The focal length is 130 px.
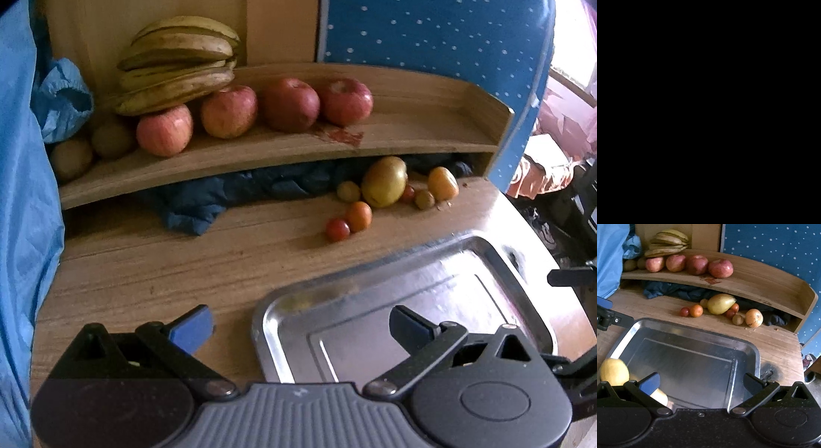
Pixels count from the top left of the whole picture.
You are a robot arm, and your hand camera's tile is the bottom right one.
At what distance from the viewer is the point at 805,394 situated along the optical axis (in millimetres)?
63

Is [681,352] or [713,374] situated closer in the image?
[713,374]

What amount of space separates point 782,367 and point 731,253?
344mm

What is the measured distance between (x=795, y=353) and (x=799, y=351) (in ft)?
0.067

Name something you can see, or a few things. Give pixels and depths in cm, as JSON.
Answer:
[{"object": "orange fruit", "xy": [753, 317], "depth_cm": 28.7}, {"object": "yellow mango", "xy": [613, 372], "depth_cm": 15.3}, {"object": "yellow-green mango", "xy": [721, 304], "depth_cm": 30.0}, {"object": "dotted blue panel", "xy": [786, 258], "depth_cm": 28.1}, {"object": "steel tray", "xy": [755, 355], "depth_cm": 23.6}]

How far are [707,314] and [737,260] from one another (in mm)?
194

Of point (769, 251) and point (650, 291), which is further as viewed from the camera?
point (650, 291)

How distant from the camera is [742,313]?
346mm

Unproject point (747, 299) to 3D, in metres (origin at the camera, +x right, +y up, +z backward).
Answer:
(0.105, 0.098, -0.327)

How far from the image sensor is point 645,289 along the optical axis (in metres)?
0.367

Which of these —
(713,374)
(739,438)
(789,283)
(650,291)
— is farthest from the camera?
(650,291)

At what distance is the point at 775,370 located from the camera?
0.230 meters

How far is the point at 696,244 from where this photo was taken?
0.340 m

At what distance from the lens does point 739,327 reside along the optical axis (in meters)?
0.306

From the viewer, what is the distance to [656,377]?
0.108 metres

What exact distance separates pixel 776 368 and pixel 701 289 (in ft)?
0.909

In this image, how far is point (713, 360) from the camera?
0.772 feet

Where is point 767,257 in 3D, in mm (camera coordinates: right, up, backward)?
(177, 237, -305)
